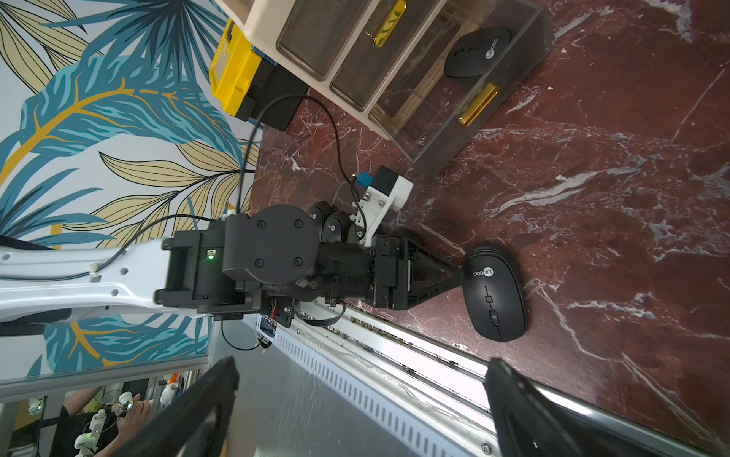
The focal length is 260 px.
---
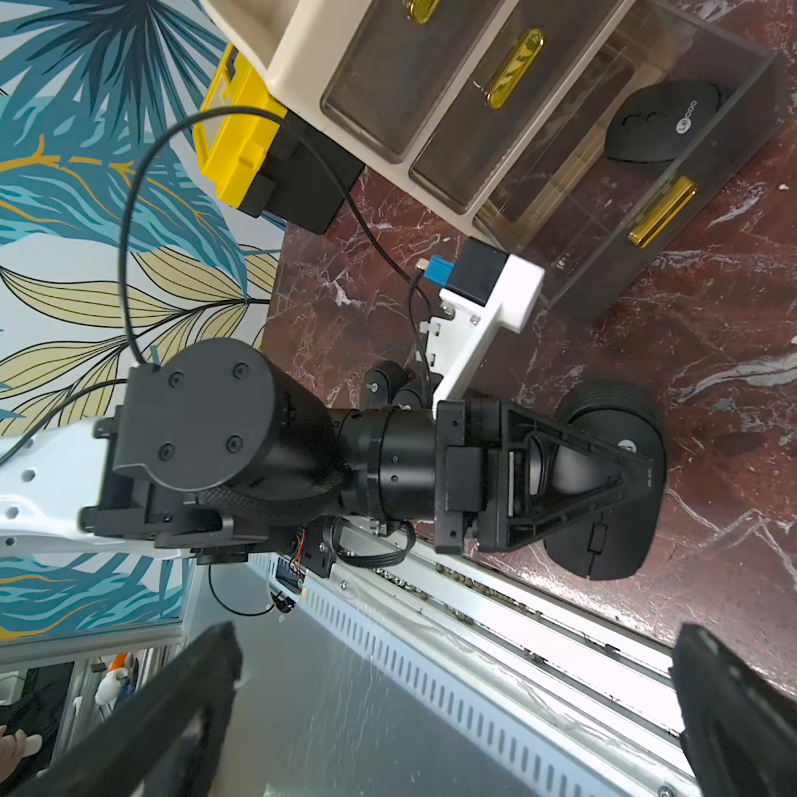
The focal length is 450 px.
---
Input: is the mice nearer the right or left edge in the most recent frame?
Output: right
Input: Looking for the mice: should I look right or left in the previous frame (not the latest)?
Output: right
